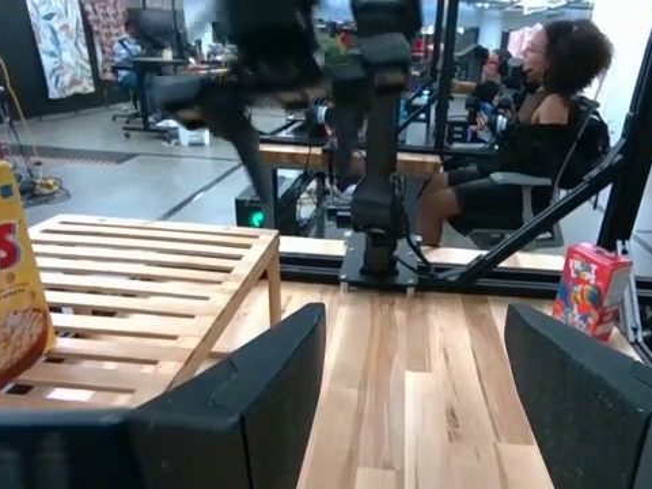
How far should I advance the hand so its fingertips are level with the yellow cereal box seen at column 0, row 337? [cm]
11.4 cm
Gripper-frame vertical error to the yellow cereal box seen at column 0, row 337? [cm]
7.5 cm down
